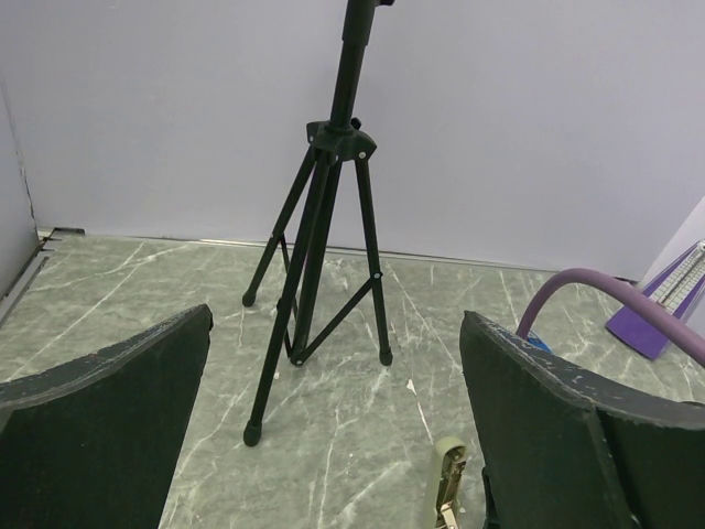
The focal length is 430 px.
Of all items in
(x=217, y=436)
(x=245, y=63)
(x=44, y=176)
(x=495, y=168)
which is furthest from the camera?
(x=495, y=168)

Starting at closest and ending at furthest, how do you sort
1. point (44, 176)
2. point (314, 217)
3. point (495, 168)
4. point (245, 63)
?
point (314, 217)
point (245, 63)
point (44, 176)
point (495, 168)

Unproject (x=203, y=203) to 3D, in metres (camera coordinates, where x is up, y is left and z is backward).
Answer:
(0.106, 0.244, -0.711)

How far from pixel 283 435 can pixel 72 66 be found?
548 mm

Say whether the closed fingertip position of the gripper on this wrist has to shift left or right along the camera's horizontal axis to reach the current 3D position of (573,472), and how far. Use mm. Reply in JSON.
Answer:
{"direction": "right", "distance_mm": 44}

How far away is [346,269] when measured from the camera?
75.9cm

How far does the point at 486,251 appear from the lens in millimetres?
868

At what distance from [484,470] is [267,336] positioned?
315 millimetres

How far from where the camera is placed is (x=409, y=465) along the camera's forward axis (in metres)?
0.48

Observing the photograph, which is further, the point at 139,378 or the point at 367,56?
the point at 367,56

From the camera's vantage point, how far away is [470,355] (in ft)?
0.44

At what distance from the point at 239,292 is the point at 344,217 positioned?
23.8cm

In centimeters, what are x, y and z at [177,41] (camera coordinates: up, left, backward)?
(30.0, 23.0, -56.7)

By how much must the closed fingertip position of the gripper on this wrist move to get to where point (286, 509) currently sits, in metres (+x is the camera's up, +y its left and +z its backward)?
(-0.216, 0.056, -0.263)

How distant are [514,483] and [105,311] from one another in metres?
0.59

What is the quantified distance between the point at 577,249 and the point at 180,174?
0.79 meters

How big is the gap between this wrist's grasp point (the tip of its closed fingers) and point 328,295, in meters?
0.54

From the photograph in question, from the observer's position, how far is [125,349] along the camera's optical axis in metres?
0.10

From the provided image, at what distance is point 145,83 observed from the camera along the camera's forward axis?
591 millimetres

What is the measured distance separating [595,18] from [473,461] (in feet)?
2.11

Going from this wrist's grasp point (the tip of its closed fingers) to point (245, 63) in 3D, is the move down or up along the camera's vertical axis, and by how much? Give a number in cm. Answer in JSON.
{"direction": "up", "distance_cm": 30.1}

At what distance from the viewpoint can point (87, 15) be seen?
53.6cm

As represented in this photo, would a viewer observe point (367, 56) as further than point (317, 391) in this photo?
Yes

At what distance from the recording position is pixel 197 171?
2.223 ft

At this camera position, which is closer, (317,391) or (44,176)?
(317,391)

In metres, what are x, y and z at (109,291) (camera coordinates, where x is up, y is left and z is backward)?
(-0.034, 0.336, -0.595)

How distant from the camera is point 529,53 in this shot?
25.41 inches
